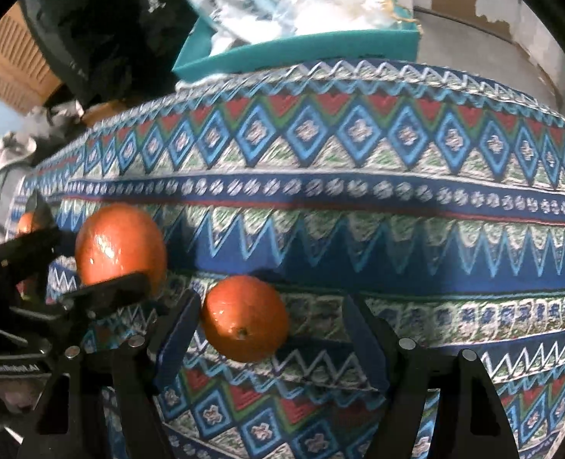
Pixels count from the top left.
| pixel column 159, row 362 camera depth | 0.064 m |
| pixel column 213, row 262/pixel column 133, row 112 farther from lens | Pixel column 133, row 112 |
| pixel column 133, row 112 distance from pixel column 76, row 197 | 0.118 m |
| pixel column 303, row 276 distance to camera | 0.138 m |
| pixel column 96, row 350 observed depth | 0.150 m |
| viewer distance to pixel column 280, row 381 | 0.122 m |
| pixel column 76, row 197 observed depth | 0.196 m |
